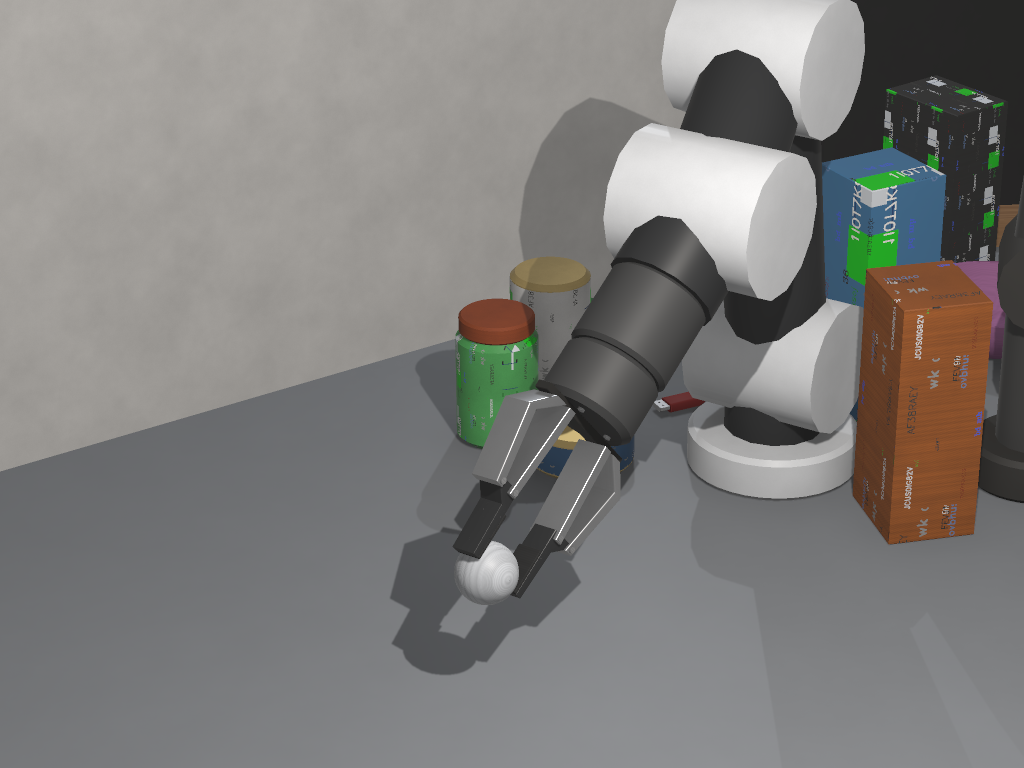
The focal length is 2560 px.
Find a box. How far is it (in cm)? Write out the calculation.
Pixel: (921, 400)
Endpoints: (914, 541), (931, 262)
Size in the image = sqrt((931 - 914)**2 + (541 - 262)**2) = 280 px
Physical size ~ 21.0 cm
Depth = focal length * physical size / size in the image = 2560 * 21.0 / 280 = 192.0 cm
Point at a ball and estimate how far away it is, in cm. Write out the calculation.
Pixel: (487, 575)
Endpoints: (457, 586), (517, 563)
Size in the image = sqrt((517 - 457)**2 + (586 - 563)**2) = 64 px
Physical size ~ 4.3 cm
Depth = focal length * physical size / size in the image = 2560 * 4.3 / 64 = 172.0 cm
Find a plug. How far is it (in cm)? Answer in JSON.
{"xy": [677, 402], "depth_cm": 211.7}
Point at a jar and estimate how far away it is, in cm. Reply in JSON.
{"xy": [492, 362], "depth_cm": 201.7}
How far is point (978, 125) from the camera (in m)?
2.271
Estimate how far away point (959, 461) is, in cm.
189.9
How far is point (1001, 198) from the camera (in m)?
4.018
